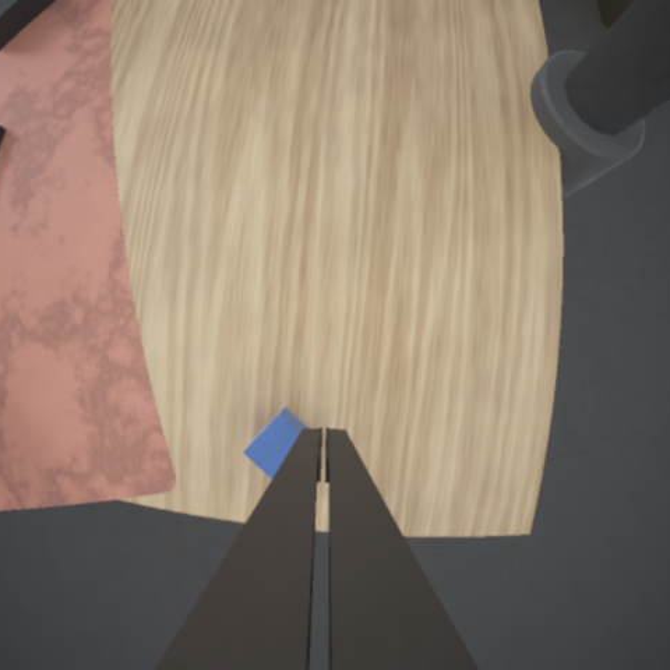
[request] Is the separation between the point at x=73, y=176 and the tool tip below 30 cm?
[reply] yes
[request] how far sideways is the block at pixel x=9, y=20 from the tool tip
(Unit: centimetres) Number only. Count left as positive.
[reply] +27.2
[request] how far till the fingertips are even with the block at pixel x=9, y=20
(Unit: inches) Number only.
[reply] 5.3
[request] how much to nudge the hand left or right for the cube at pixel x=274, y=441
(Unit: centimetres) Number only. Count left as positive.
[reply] +2.6
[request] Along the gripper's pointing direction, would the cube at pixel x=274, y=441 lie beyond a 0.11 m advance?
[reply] no
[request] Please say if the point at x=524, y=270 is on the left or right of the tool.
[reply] right
